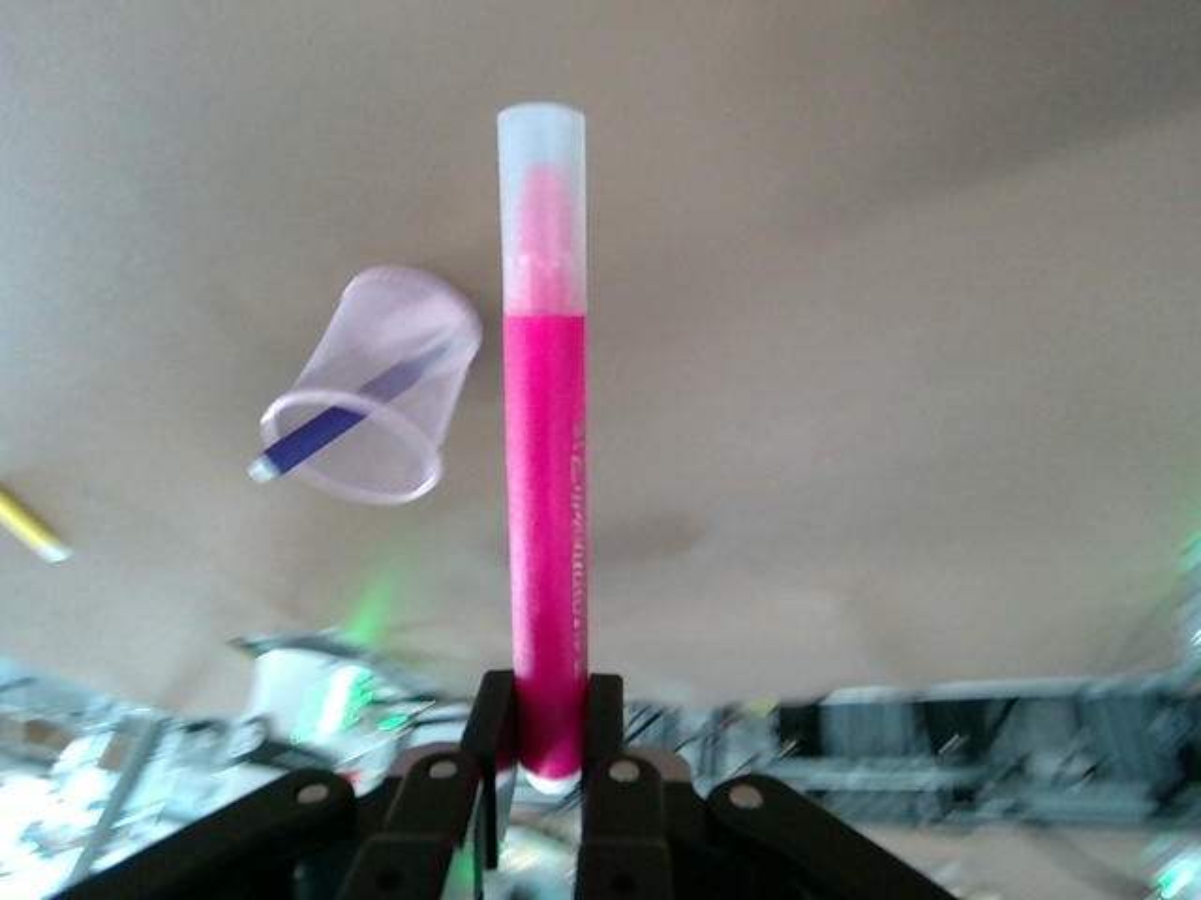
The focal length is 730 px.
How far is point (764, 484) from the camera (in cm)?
50.2
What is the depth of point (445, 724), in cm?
100.7
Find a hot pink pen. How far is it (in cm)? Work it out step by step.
Position in the image: (539, 132)
Edges: (540, 103), (554, 791)
Apparent size = √((554 − 540)² + (791 − 103)²) = 688 px
Real size ≈ 12.7 cm
Depth = focal length × real size ÷ apparent size = 730 × 12.7 ÷ 688 = 13.5 cm
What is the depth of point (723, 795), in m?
0.110
